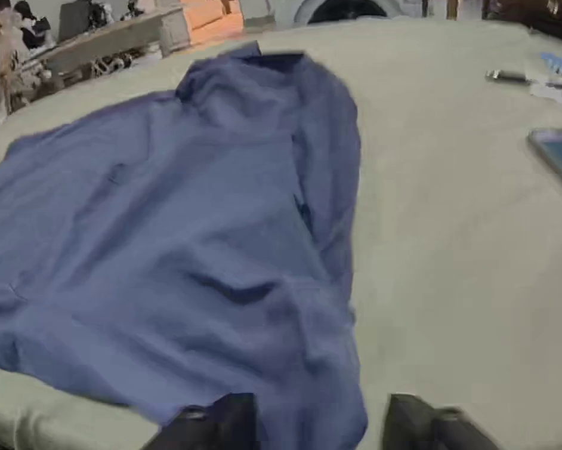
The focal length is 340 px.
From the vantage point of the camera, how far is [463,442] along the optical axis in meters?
0.059

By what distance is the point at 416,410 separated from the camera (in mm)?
78

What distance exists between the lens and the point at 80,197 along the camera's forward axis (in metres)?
0.275

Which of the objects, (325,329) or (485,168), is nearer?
(325,329)

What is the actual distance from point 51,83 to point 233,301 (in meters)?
2.060

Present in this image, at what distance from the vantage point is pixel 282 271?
163 millimetres

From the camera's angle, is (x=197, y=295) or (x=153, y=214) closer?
(x=197, y=295)

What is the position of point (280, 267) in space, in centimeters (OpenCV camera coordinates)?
(-0.1, 2.1, 16.5)

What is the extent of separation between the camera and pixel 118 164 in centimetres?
30.1

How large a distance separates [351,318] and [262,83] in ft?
0.950

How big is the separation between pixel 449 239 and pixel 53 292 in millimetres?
237

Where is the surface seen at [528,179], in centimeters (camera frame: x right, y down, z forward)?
(16.6, -3.4, 18.8)

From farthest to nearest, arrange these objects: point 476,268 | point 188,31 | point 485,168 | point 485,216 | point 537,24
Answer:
point 188,31 > point 537,24 > point 485,168 > point 485,216 > point 476,268

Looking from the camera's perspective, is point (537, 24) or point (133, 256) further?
point (537, 24)

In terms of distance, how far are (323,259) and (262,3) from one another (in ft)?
21.108

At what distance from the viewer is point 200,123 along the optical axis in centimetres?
32.4

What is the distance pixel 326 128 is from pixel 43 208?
0.913ft

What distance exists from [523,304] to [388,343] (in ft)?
0.222

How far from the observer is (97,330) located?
0.509 ft

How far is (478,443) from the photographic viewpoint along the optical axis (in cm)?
5.8

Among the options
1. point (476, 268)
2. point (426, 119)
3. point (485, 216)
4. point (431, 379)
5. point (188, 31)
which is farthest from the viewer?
point (188, 31)

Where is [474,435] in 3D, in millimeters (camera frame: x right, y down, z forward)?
(45, 50, 61)

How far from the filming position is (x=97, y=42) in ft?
3.695
